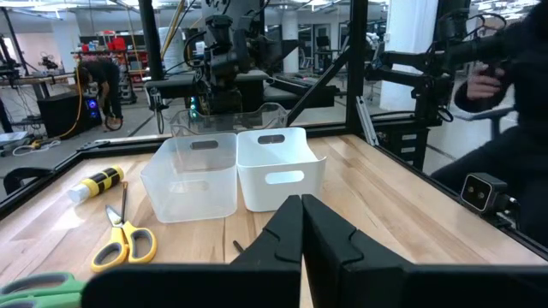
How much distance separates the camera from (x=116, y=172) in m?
0.56

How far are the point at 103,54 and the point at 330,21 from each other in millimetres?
3776

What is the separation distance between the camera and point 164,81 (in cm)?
104.3

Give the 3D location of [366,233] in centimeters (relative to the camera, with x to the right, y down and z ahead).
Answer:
(12.3, 10.4, 37.7)

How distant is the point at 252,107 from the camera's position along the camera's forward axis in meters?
1.09

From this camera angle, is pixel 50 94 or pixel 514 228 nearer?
pixel 514 228

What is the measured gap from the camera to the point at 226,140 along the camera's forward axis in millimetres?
564

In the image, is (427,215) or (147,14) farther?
(147,14)

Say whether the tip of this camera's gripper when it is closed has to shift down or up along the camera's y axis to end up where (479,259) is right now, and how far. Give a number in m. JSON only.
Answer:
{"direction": "down", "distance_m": 0.100}

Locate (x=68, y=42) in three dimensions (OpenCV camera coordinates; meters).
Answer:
(-3.448, -1.898, 4.537)

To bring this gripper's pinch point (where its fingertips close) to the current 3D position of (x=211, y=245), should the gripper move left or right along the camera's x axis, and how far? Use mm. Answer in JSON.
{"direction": "left", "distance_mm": 98}

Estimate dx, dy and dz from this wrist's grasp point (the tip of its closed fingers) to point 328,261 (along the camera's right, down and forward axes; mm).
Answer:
(3, 7, -41)

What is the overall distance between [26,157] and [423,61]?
448.9 centimetres

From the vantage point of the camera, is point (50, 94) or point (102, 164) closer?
point (102, 164)

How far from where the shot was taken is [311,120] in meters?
0.93

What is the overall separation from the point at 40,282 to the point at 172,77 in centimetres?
93.1

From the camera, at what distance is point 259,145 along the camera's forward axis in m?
0.58

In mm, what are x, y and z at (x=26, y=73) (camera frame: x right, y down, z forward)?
(-3858, -1298, 4246)

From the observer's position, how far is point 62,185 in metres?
0.57

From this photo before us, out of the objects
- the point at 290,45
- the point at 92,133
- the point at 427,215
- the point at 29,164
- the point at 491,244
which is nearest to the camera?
the point at 491,244

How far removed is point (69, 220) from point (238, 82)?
744mm

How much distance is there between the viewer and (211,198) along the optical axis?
406 mm

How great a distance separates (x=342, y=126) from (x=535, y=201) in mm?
478

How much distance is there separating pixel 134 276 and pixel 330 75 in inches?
29.81

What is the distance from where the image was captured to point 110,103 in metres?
4.63

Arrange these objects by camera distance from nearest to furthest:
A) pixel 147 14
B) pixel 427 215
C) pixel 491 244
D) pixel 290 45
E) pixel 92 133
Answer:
pixel 491 244 → pixel 427 215 → pixel 290 45 → pixel 147 14 → pixel 92 133

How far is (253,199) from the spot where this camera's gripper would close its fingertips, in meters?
0.32
